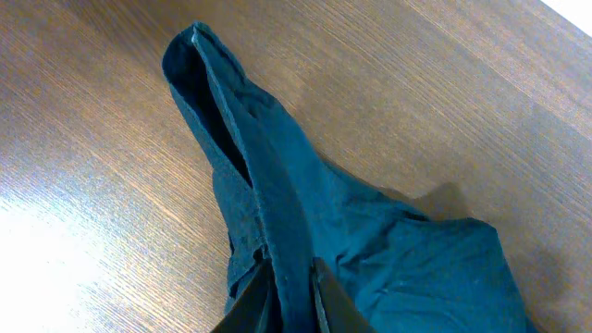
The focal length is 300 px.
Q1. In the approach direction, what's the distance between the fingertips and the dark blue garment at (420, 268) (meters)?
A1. About 0.164m

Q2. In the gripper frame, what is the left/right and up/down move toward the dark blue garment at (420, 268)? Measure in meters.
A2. 0.128m right, 0.161m down

